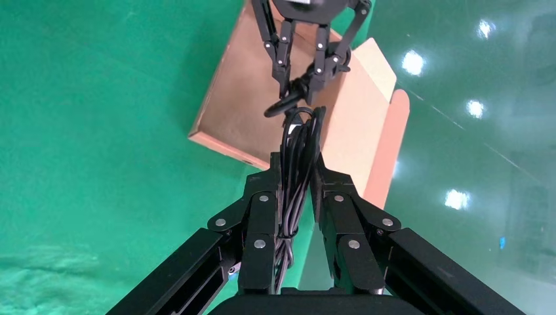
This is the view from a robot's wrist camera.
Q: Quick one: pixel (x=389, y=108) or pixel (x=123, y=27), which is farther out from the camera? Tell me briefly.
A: It would be pixel (x=389, y=108).
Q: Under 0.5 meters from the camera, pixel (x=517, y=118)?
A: no
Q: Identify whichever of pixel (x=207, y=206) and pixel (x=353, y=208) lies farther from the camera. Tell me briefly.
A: Pixel (x=207, y=206) lies farther out.
